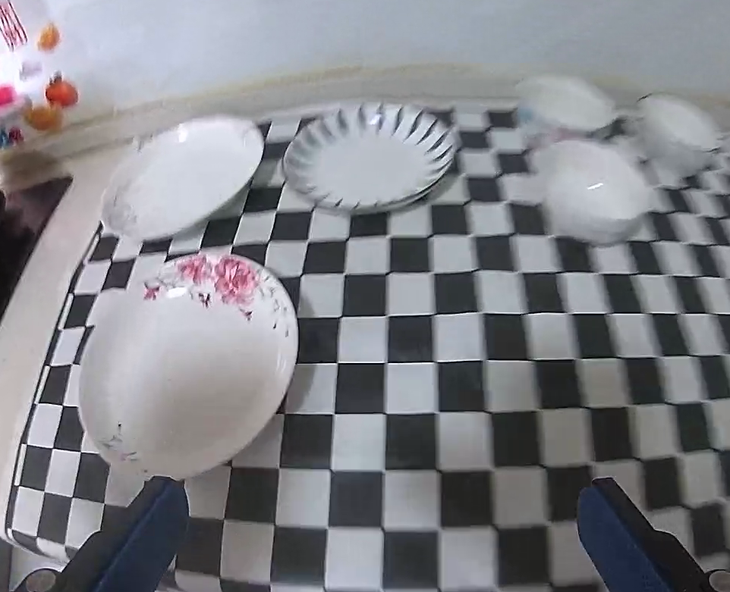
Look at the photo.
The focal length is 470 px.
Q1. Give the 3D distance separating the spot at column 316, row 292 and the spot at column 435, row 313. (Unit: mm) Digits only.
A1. 106

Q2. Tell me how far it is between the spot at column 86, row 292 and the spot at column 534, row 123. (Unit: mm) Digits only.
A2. 512

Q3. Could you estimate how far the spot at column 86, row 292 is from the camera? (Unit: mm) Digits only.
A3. 449

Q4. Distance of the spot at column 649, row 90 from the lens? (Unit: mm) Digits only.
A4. 508

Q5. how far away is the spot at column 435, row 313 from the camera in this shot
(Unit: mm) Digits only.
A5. 389

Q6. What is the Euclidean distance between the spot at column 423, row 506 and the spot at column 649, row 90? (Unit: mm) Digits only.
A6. 592

